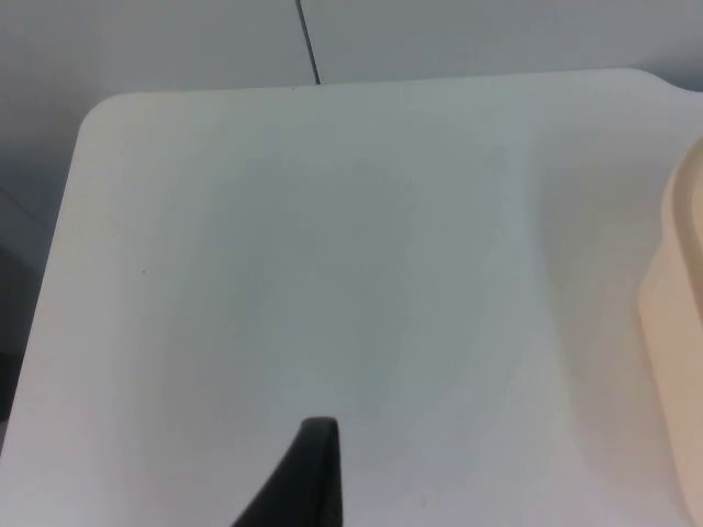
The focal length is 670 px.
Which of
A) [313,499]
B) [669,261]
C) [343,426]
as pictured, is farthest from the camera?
[343,426]

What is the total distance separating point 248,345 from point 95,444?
0.124m

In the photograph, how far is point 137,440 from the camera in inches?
18.47

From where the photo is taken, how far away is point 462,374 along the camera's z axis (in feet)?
1.521

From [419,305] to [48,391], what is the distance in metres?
0.275

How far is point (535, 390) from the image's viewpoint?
45.4 cm

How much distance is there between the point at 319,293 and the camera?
0.503 metres

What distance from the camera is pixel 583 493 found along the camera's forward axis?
1.387 ft

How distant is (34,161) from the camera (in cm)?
71.8

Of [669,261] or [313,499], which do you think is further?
[669,261]

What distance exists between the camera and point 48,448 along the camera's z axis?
47.3cm

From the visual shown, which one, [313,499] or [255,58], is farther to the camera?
[255,58]

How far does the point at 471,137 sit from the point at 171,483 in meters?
0.345

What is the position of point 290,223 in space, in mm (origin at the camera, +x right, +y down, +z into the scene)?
(-52, -41, 533)

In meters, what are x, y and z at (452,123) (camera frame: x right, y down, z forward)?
(0.079, -0.126, 0.556)

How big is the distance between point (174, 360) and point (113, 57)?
0.265 m

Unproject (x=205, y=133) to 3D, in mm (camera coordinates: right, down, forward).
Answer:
(-129, -123, 582)

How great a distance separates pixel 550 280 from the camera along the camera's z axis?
48.7cm

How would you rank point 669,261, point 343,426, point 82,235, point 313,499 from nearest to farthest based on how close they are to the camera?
point 313,499 → point 669,261 → point 343,426 → point 82,235

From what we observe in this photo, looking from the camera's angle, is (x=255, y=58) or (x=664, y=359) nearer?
(x=664, y=359)

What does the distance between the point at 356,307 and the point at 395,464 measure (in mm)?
116

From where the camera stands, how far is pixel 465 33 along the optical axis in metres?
0.531

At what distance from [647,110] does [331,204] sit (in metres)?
0.262
